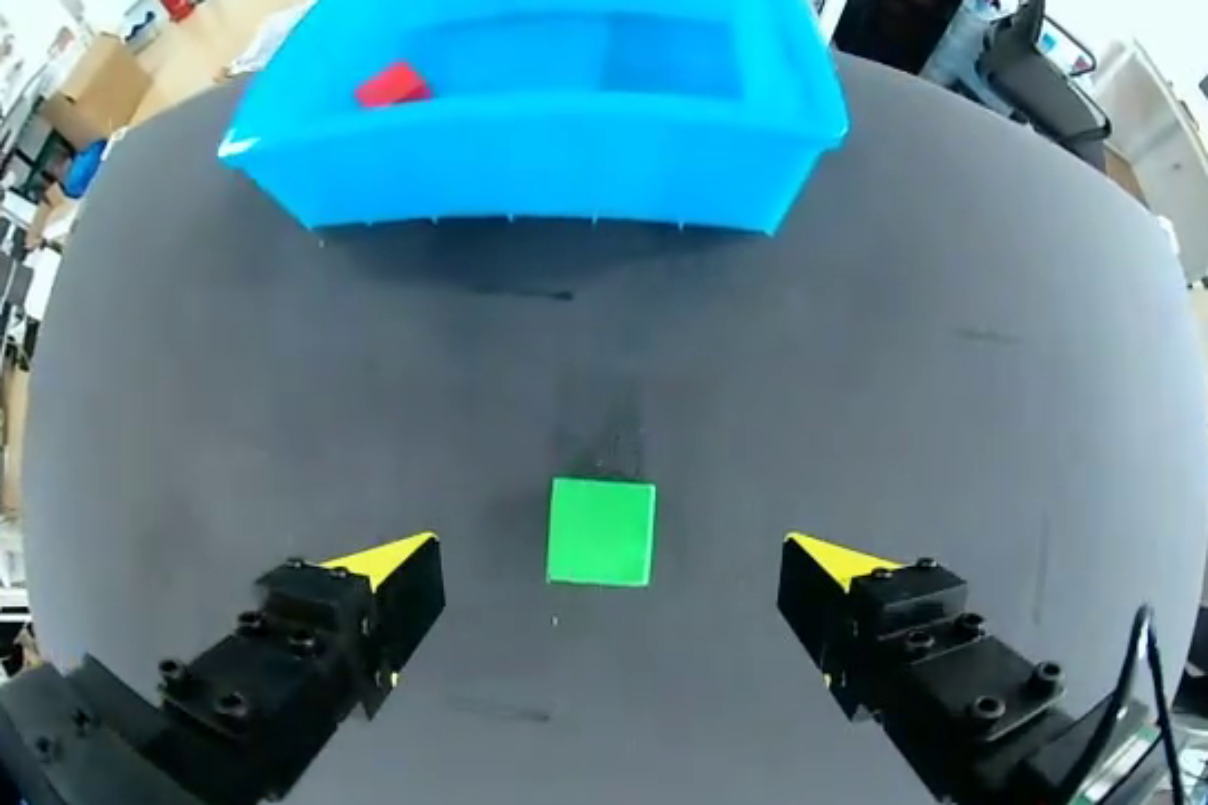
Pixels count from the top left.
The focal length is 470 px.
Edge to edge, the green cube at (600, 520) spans 0.028 metres.
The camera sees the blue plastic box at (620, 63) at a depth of 0.201 metres.
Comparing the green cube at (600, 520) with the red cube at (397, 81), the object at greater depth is the red cube.
